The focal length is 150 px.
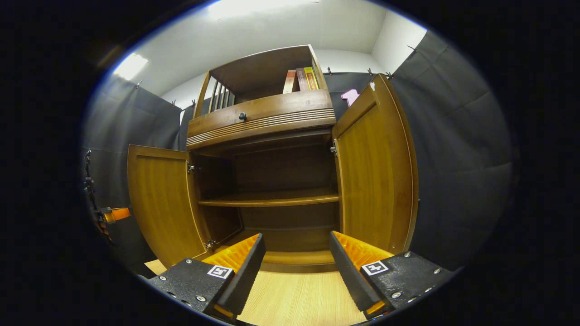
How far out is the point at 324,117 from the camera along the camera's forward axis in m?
0.397

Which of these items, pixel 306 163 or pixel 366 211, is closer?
pixel 366 211

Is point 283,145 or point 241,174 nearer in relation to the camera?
point 283,145

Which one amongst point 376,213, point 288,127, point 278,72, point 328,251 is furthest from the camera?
point 278,72

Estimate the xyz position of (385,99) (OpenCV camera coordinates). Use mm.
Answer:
(113, -90, 130)

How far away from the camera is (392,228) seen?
0.457 feet

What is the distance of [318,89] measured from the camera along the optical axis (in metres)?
0.415

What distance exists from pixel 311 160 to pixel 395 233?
0.652 m

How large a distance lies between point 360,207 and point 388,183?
128mm

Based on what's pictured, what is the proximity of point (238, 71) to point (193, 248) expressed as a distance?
1.069 metres

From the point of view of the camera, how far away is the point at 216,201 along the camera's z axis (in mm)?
500

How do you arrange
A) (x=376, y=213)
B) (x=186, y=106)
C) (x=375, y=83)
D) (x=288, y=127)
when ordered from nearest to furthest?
1. (x=375, y=83)
2. (x=376, y=213)
3. (x=288, y=127)
4. (x=186, y=106)

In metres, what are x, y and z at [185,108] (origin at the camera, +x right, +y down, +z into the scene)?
(-1.167, -0.724, 1.163)

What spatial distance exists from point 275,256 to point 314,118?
0.611 metres

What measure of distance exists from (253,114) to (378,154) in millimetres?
396

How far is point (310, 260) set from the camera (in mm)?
449

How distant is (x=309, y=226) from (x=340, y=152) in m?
0.599

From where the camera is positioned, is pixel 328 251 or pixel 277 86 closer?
pixel 328 251

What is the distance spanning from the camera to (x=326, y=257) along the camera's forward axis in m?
0.451

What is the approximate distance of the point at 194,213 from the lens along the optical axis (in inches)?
18.49

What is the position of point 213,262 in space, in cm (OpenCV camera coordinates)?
(-6.1, 8.5, 7.7)

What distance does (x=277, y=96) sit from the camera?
43.5 cm

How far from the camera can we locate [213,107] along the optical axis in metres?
0.707
